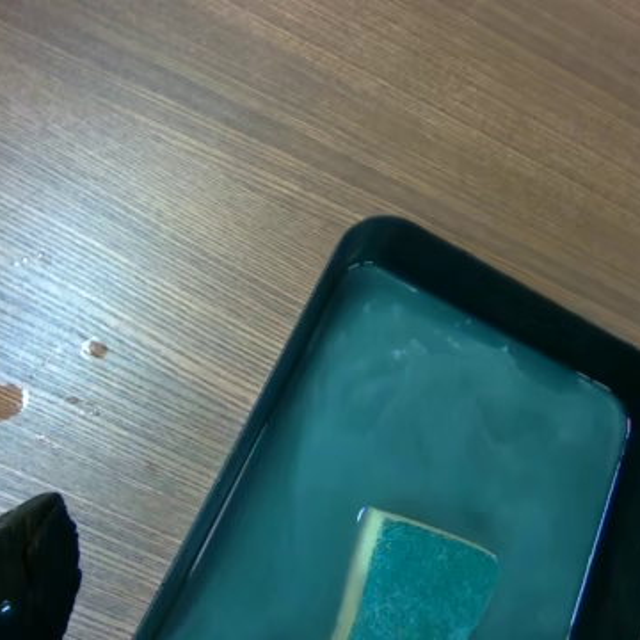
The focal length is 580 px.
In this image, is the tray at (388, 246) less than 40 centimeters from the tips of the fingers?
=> yes
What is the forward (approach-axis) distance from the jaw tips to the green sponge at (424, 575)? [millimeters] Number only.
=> 91
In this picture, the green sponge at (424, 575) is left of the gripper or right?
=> right
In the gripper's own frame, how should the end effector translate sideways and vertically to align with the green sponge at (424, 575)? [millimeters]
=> right 25 and down 120
